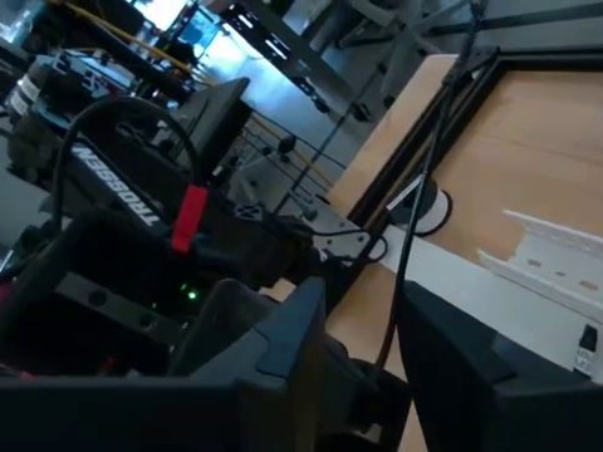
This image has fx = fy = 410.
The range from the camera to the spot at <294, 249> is 18.9 inches.
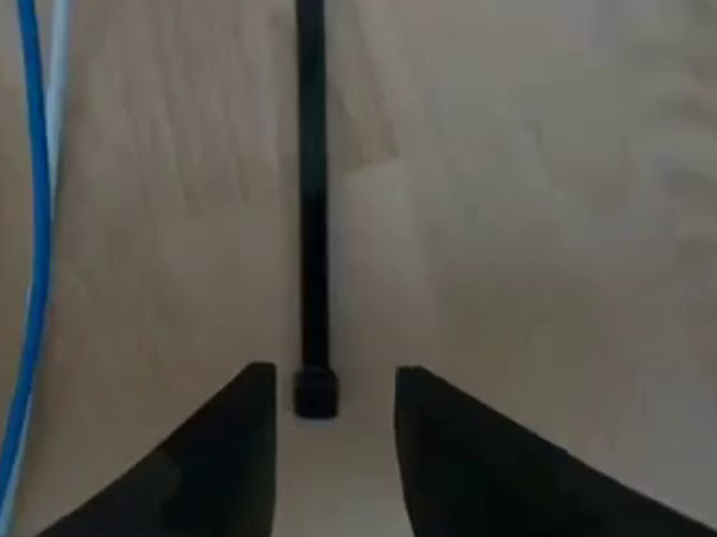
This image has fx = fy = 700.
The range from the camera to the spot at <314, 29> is 4.5 inches.
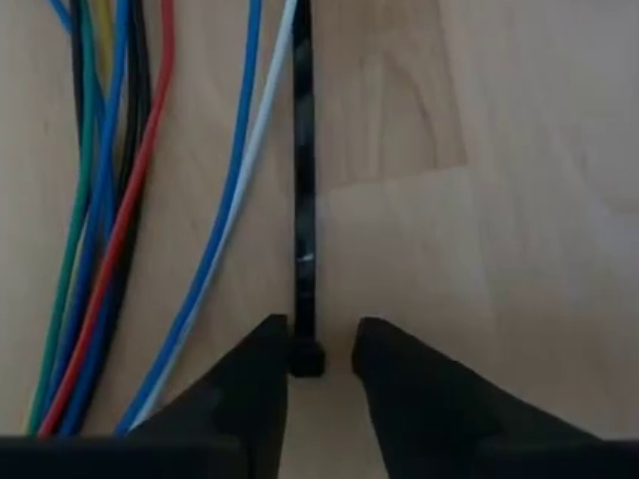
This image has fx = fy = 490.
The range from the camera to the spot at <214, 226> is 4.1 inches.
